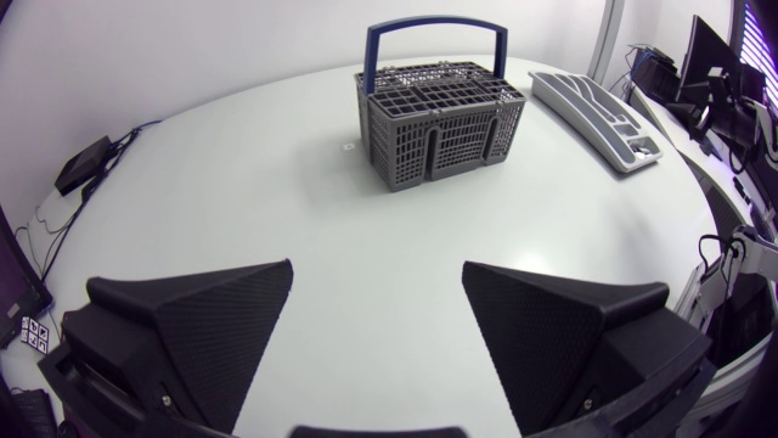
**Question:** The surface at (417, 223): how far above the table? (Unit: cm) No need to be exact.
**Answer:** 0 centimeters.

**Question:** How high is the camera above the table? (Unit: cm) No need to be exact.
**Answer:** 28 centimeters.

